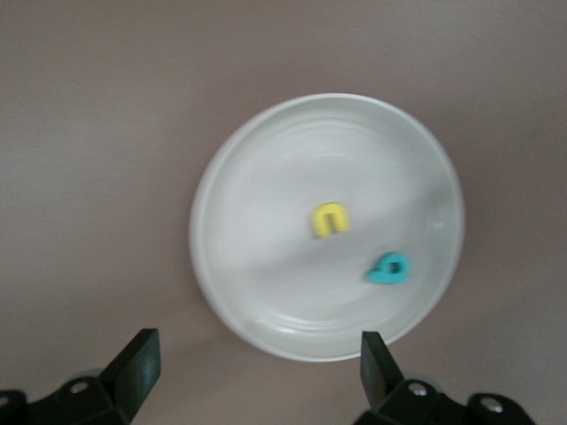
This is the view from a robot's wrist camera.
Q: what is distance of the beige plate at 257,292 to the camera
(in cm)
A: 26.6 cm
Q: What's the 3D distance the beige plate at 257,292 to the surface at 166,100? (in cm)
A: 15.7 cm
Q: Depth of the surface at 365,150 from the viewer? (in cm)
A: 25.8 cm
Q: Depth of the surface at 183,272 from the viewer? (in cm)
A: 26.5 cm
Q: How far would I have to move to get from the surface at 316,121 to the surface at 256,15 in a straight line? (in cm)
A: 8.5 cm
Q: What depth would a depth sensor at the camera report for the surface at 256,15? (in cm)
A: 23.9 cm
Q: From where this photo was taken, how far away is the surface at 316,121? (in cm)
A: 24.4 cm
